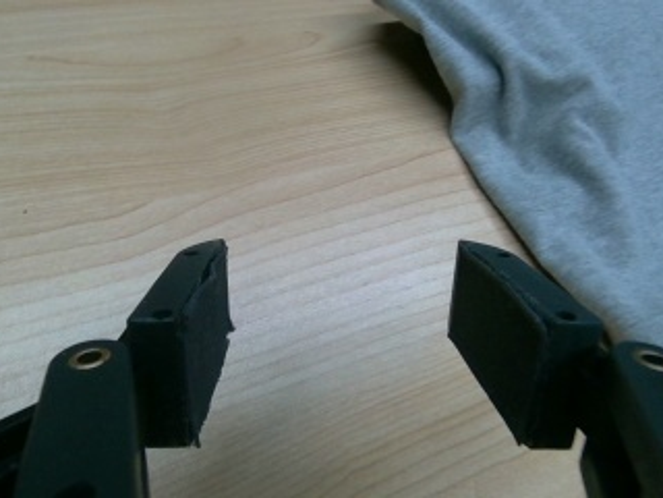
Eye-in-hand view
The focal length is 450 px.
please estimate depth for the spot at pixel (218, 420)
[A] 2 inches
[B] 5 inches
B
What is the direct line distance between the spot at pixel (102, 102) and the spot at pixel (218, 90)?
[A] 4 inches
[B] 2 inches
B
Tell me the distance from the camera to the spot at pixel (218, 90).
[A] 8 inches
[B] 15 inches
A
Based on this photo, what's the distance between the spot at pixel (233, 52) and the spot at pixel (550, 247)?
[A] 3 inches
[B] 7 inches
B
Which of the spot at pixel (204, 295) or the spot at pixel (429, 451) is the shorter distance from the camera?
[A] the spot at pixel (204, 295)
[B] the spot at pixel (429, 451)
A
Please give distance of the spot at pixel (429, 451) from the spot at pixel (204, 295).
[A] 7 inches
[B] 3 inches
B
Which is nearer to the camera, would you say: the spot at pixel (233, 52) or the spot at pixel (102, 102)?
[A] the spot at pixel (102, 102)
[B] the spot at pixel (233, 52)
A
